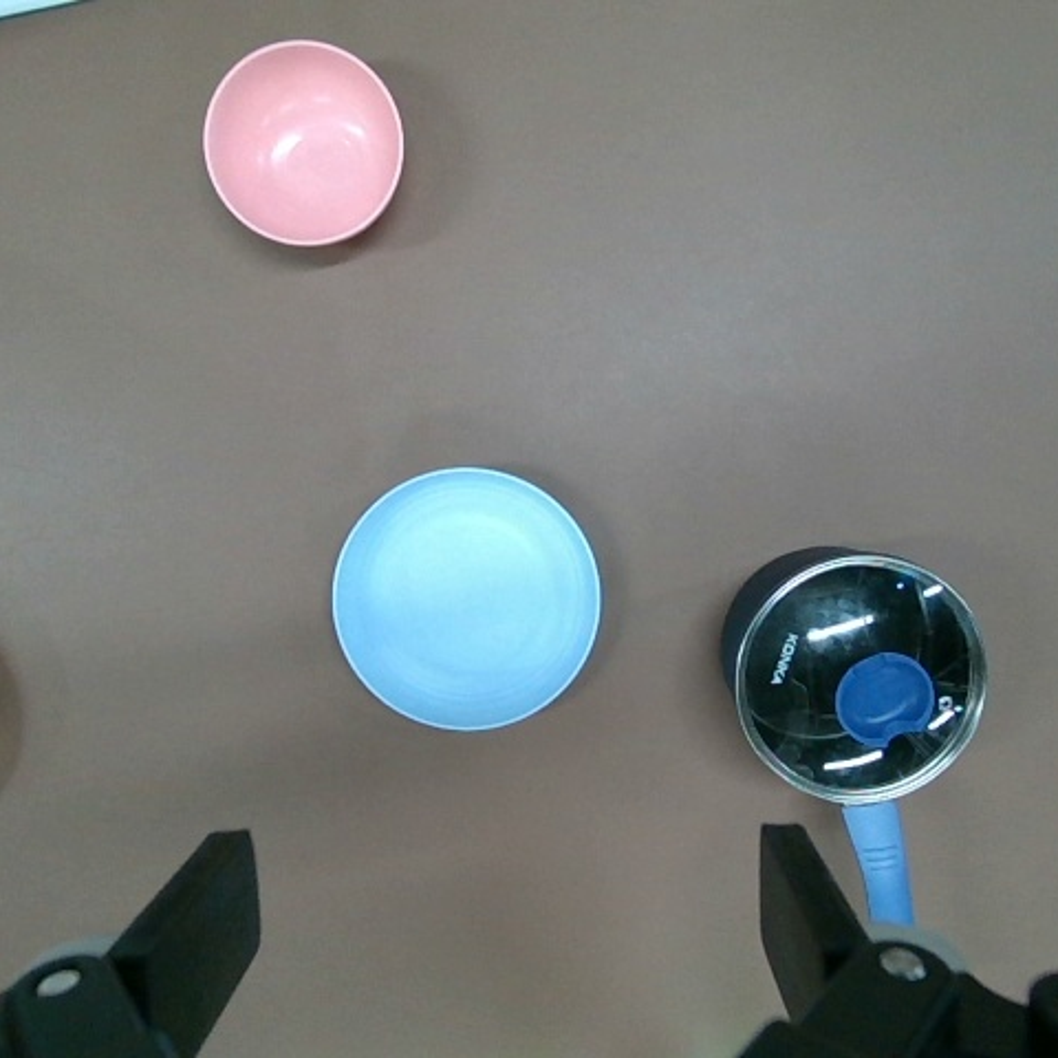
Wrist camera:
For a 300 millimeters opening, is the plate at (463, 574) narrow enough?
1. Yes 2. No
1. Yes

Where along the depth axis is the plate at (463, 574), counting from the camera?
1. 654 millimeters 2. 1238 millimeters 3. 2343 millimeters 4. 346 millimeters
1. 654 millimeters

